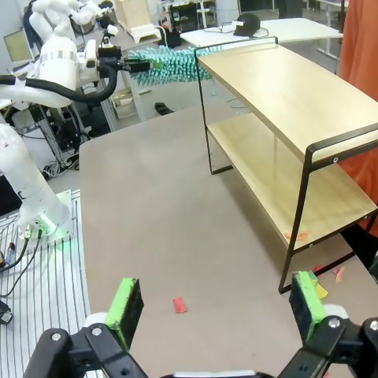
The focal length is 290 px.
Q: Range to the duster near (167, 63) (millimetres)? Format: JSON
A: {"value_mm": 751}
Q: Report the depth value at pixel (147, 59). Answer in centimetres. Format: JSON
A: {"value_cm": 72.7}
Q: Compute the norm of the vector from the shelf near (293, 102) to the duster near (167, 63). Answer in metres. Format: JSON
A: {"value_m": 0.482}
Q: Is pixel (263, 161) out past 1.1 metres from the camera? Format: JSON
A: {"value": false}
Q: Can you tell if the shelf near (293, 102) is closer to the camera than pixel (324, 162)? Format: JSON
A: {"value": false}
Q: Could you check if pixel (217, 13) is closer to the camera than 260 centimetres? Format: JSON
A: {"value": false}
